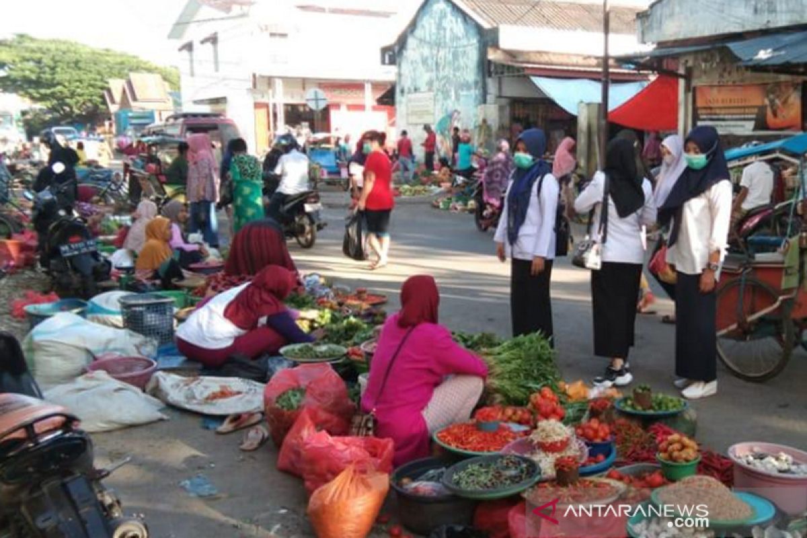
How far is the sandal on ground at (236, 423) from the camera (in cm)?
564.1
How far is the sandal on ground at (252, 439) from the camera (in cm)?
535.2
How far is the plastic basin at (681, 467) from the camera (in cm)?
418.0
